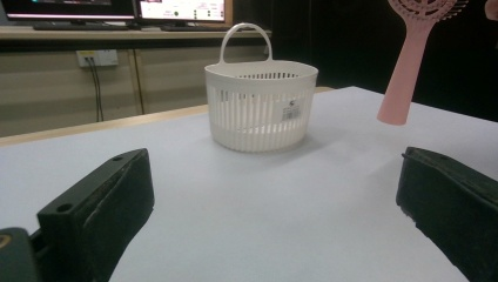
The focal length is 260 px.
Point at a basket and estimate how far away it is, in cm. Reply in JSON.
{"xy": [260, 91], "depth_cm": 29.6}
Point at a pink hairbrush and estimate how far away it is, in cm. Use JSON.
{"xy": [421, 13], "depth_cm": 23.7}
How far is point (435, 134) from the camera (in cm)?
41.7
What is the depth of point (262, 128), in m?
0.322
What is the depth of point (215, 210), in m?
0.239
